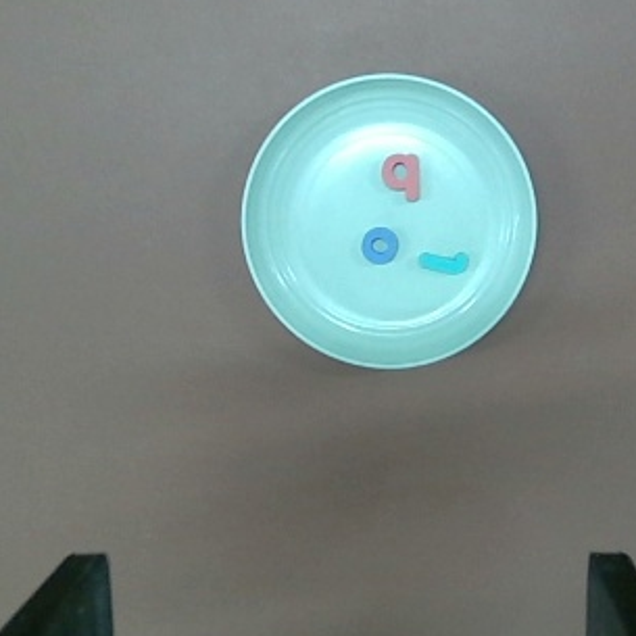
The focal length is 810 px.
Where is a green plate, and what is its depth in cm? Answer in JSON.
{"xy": [388, 199], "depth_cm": 56.0}
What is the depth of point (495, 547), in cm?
60.3
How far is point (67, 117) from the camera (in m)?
0.56
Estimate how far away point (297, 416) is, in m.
0.59
